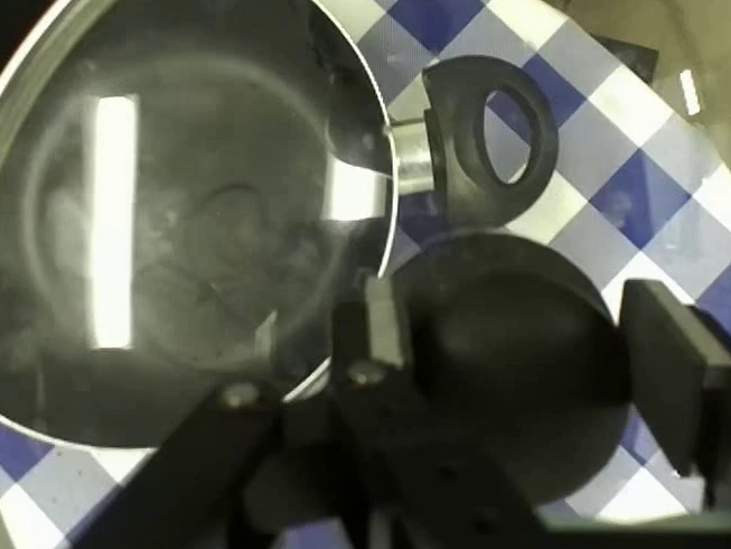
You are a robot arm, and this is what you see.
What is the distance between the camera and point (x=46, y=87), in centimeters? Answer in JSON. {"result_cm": 21.3}
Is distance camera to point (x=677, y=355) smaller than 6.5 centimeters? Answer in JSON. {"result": false}
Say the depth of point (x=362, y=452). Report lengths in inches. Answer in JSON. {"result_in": 4.3}
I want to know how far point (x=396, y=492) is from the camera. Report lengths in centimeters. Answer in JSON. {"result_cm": 9.8}
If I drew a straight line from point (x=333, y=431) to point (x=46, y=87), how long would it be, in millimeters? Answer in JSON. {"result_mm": 140}
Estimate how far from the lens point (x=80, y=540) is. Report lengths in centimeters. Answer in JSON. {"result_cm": 9.4}
